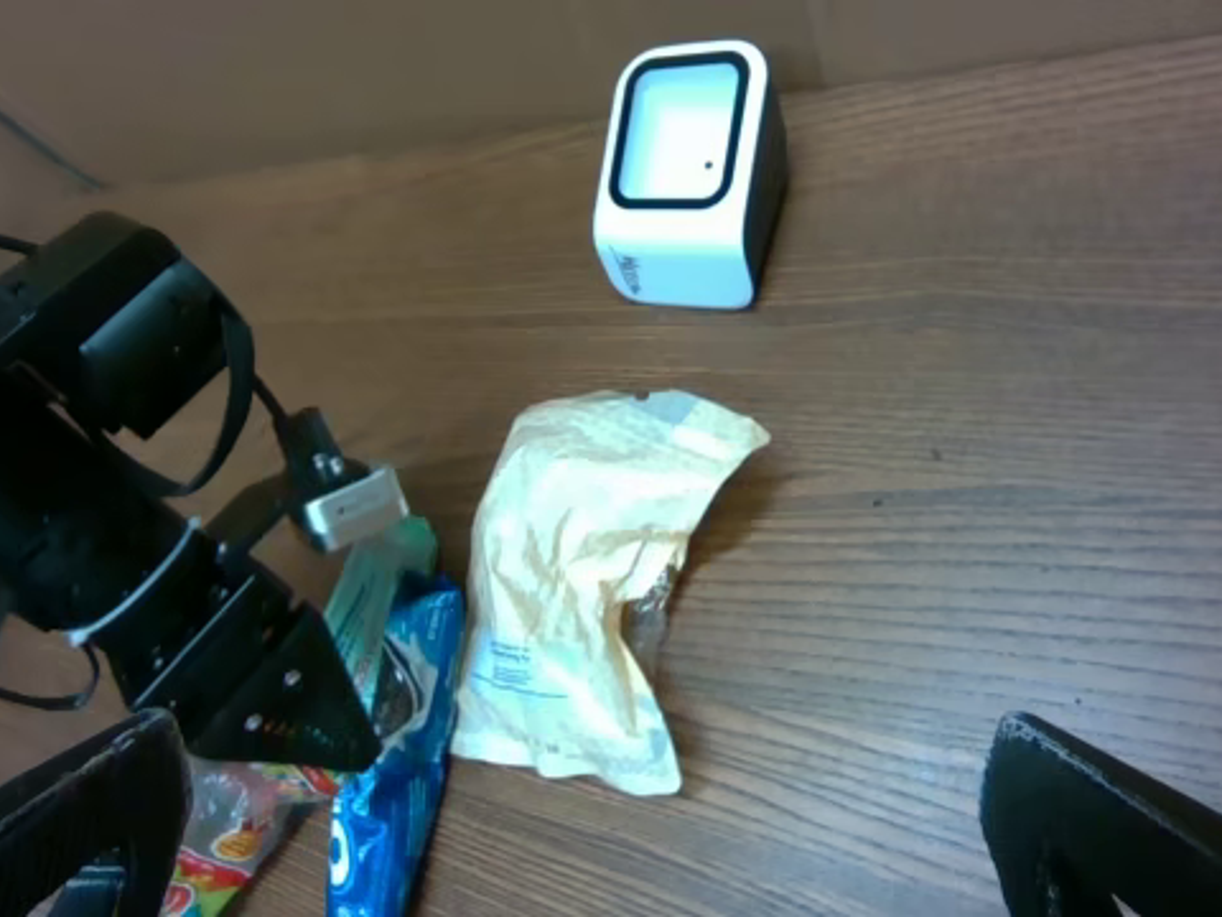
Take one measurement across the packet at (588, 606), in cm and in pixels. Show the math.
Actual span ~ 18.9 cm
Opposite edges: (546, 775), (642, 397)
Span in pixels = sqrt((642 - 546)**2 + (775 - 397)**2) = 390 px
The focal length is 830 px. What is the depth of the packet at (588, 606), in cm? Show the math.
Depth = focal length * actual span / span in pixels = 830 * 18.9 / 390 = 40.2 cm
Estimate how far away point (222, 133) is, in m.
0.761
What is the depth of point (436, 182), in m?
0.641
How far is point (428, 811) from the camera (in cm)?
41.4
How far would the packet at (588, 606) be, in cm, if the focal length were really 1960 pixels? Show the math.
Depth = focal length * actual span / span in pixels = 1960 * 18.9 / 390 = 95.0 cm
